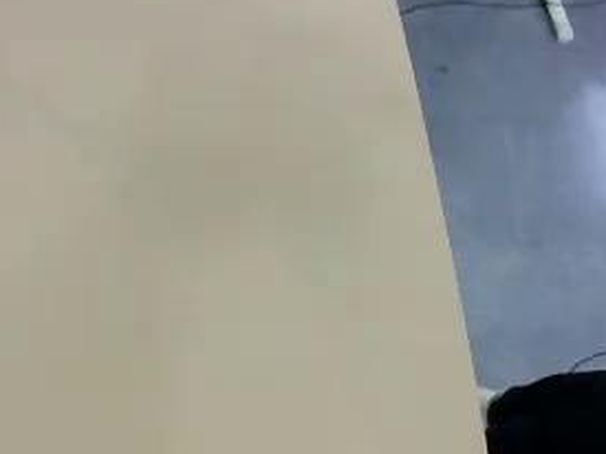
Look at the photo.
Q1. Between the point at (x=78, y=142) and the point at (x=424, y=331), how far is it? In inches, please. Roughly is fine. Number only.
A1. 15

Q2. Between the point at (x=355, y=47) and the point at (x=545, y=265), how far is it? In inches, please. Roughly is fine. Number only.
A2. 52

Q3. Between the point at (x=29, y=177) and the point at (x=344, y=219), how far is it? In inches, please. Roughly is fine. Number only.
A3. 12

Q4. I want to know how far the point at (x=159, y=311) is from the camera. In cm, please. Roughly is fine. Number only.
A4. 71

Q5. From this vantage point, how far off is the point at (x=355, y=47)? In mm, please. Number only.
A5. 916

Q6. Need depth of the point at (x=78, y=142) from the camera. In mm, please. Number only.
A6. 745

